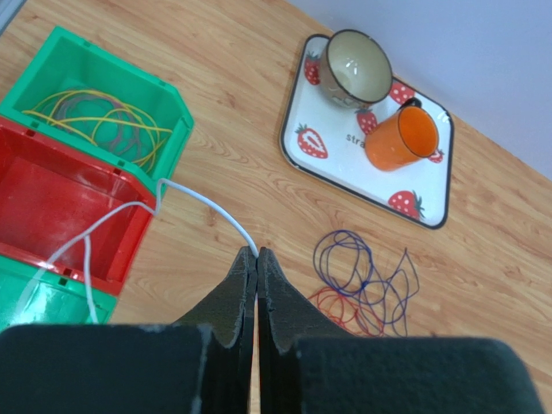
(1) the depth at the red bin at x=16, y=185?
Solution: The red bin at x=16, y=185 is at a depth of 16.0 inches.
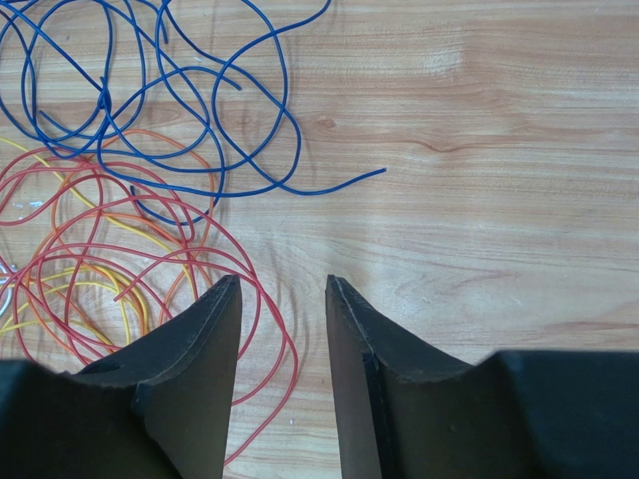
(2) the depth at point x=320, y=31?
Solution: Point x=320, y=31 is at a depth of 9.0 inches.
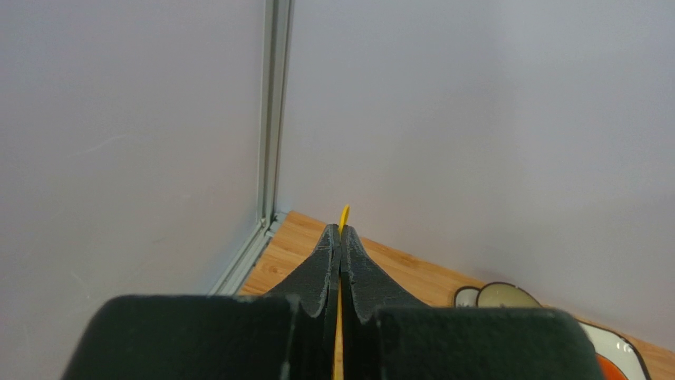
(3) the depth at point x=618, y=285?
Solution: Point x=618, y=285 is at a depth of 23.7 inches.
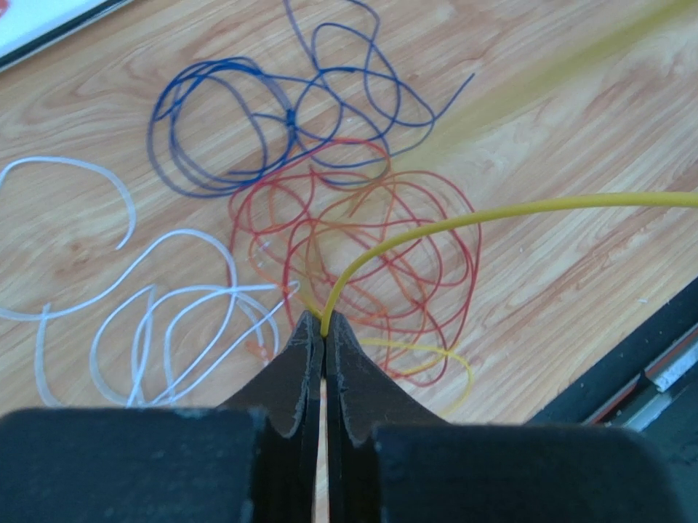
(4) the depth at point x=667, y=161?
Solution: Point x=667, y=161 is at a depth of 16.0 inches.
